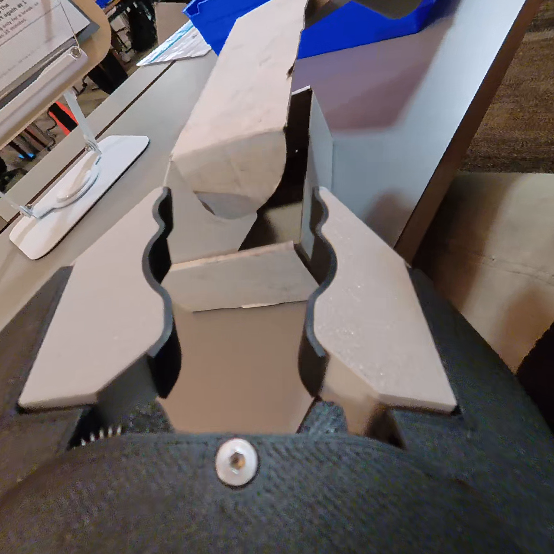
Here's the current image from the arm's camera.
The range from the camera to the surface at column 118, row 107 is 0.622 m.
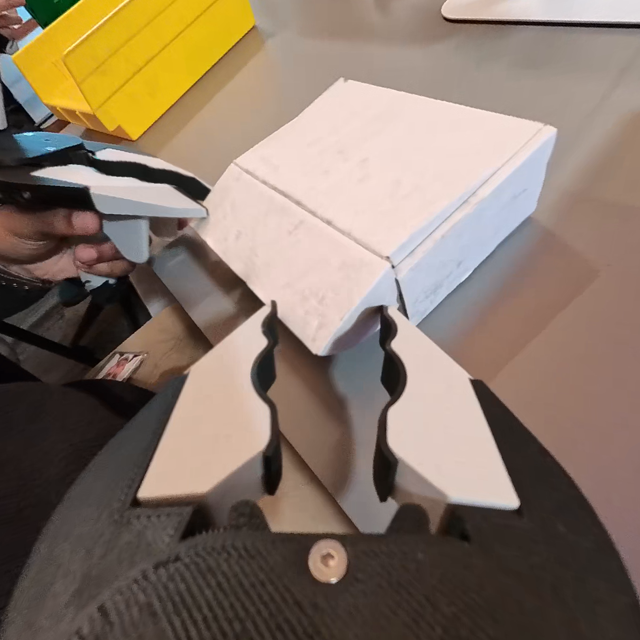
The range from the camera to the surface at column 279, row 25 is 0.490 m.
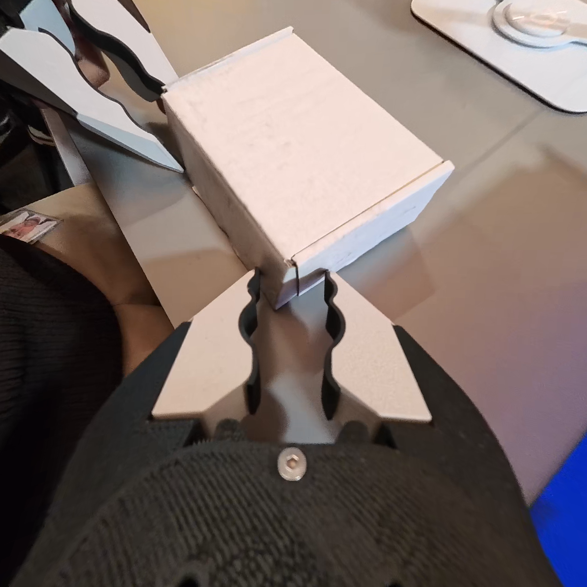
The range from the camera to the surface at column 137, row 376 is 0.072 m.
